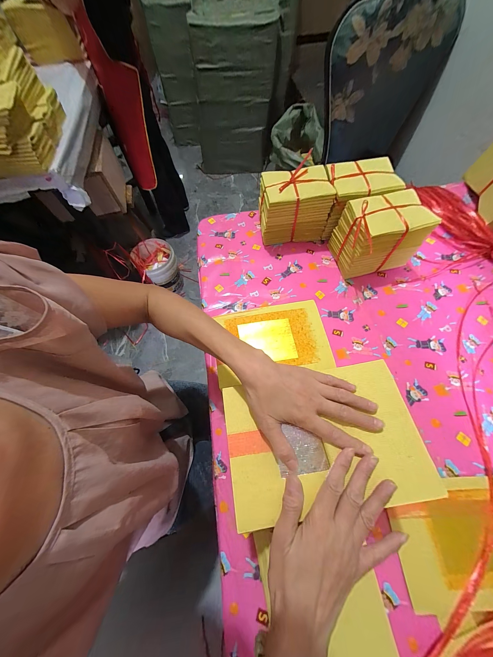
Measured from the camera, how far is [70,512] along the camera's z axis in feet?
0.584

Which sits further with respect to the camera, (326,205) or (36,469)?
(326,205)

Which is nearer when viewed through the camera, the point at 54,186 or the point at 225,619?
the point at 225,619

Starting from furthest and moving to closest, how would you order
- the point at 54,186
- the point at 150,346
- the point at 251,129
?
the point at 251,129 → the point at 150,346 → the point at 54,186

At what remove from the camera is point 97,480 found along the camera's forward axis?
0.203m

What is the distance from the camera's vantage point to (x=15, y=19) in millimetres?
981

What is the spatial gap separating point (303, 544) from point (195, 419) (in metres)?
0.460

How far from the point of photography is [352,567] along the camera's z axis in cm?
20.7

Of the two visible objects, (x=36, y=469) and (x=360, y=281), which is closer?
(x=36, y=469)

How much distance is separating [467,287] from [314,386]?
1.833 feet

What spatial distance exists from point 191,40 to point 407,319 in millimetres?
2164

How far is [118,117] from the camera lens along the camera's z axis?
1133 millimetres

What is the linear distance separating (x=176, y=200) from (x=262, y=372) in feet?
5.742

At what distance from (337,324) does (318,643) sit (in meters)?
0.464

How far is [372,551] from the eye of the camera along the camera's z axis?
8.52 inches

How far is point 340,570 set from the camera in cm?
19.8

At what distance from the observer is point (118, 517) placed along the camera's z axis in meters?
0.215

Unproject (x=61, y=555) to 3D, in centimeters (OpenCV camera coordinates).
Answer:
(-14.9, 18.4, 16.7)

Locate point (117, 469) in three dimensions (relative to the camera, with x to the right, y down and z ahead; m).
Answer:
(-0.138, 0.152, 0.225)

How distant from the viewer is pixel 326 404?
10.69 inches

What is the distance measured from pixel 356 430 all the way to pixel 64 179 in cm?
106.3

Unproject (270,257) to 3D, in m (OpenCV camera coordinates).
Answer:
(0.065, -0.193, 0.600)

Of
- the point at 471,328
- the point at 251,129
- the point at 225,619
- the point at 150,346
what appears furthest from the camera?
the point at 251,129
